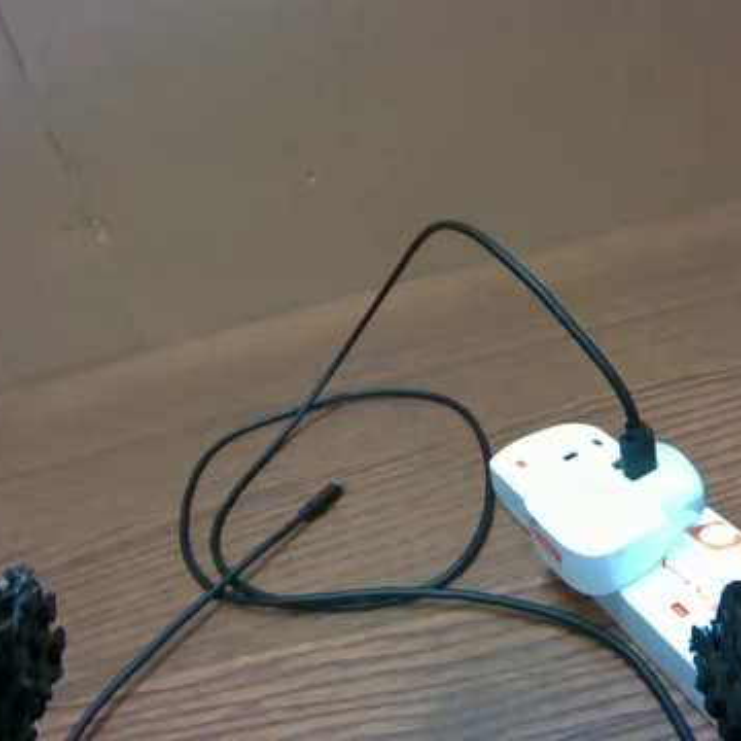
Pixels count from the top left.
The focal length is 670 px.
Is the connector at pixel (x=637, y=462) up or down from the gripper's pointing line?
It's down in the gripper's frame.
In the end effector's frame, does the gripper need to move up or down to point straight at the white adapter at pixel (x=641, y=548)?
Shift down.
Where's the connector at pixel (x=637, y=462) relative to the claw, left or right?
Going by the photo, right.
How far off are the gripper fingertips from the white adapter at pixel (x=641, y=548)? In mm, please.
It measures 189 mm.
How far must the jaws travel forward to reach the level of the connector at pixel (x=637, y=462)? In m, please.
0.152 m along the approach axis.
